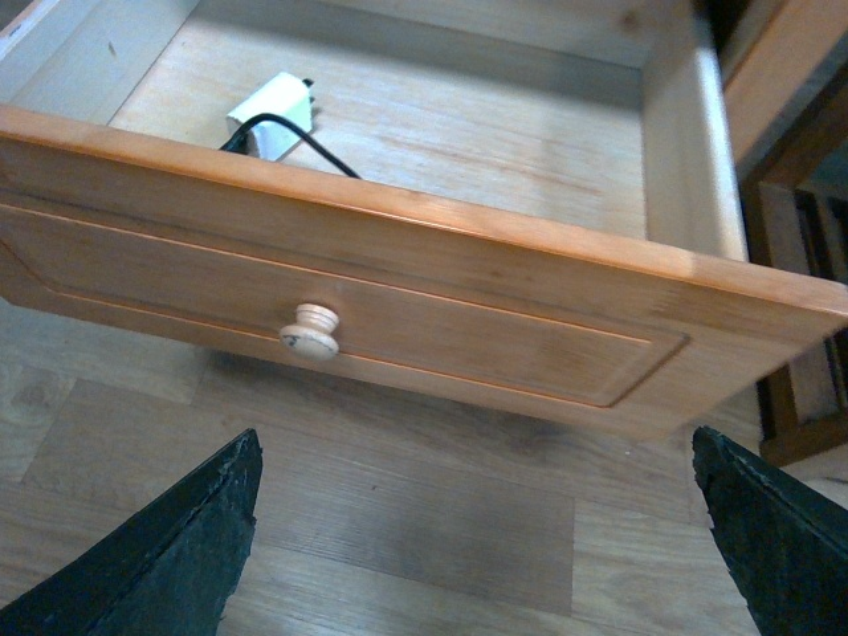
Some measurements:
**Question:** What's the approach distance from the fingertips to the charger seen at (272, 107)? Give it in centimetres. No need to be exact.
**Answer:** 25 cm

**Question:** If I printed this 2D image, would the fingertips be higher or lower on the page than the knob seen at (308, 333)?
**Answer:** Lower

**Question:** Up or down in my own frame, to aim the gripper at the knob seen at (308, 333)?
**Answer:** Down

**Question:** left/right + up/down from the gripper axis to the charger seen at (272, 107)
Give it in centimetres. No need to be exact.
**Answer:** Left 10 cm; up 3 cm

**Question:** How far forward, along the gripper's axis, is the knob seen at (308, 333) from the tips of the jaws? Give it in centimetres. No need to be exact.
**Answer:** 11 cm

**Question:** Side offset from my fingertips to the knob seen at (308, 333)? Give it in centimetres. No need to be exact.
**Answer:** Left 6 cm

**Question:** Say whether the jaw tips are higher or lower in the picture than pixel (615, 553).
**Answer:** Higher

